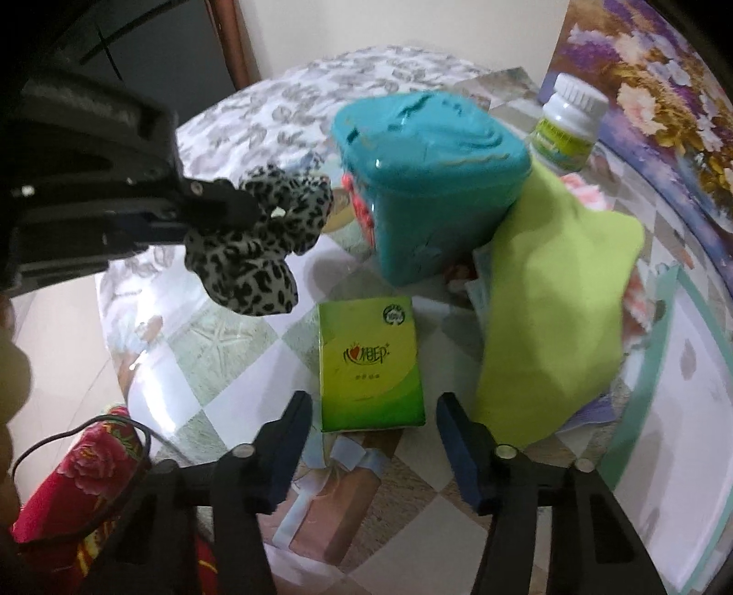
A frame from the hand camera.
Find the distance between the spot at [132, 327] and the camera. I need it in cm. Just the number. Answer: 16.4
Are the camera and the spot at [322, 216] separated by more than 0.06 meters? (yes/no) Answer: Yes
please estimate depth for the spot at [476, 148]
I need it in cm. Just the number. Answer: 8.9
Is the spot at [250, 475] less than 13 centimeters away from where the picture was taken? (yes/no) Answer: Yes
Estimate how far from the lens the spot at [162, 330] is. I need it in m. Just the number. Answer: 0.162
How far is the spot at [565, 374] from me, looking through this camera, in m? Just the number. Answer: 0.102
